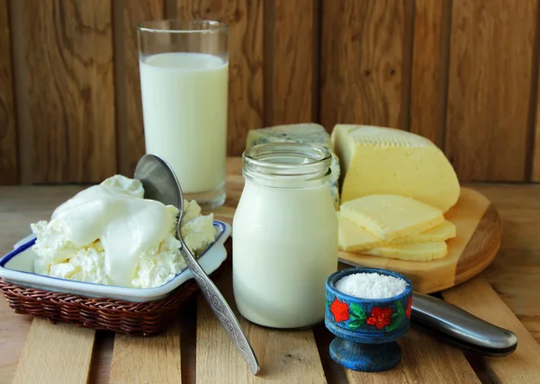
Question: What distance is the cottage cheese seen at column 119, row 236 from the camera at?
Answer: about 33.5 inches

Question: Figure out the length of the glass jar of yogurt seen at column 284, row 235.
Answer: about 4.9 inches

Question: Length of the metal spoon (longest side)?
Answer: about 7.3 inches

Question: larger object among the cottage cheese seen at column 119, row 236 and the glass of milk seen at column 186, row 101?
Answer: the glass of milk

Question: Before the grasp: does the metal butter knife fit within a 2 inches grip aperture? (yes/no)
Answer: yes

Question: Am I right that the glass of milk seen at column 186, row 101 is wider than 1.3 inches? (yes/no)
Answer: yes

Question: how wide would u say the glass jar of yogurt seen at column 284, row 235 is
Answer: about 2.8 inches

